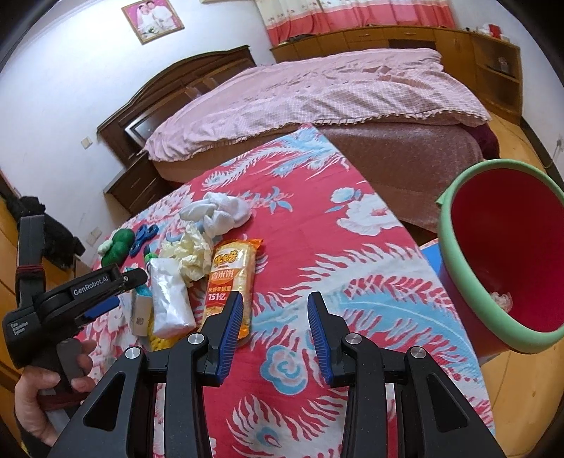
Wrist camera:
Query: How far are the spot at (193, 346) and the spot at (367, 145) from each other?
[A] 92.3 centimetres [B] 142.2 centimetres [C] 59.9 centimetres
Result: C
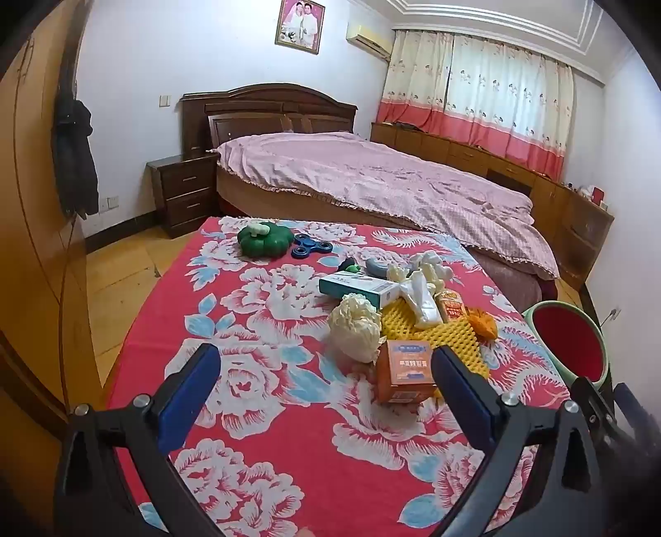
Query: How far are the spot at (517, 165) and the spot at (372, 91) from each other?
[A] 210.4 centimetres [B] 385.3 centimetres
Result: A
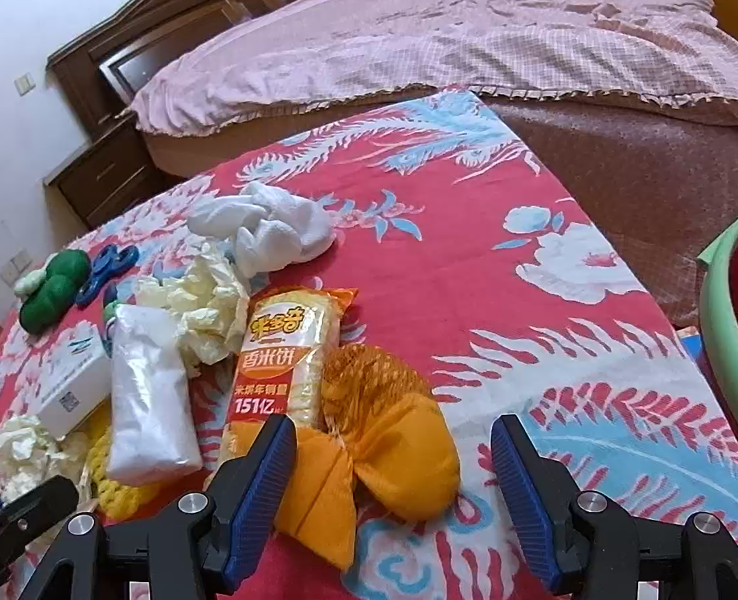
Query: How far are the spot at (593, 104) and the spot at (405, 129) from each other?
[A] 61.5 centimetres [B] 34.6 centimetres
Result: B
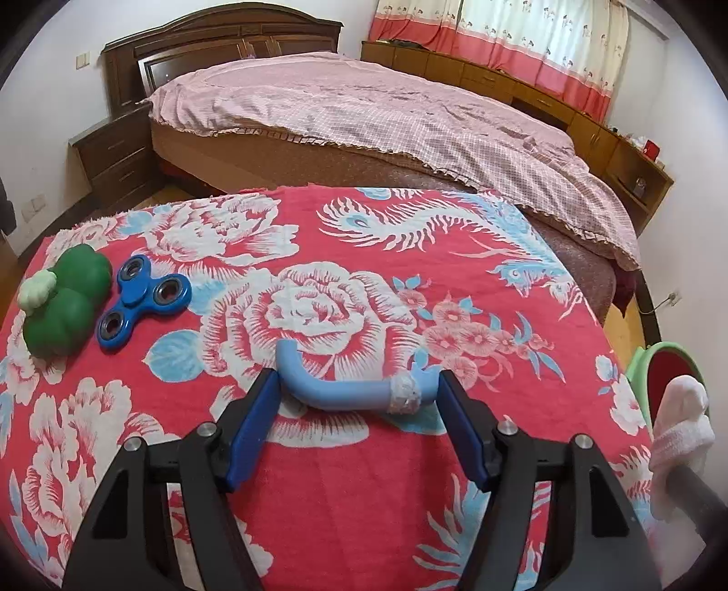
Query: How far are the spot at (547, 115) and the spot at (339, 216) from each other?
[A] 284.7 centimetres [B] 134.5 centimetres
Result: A
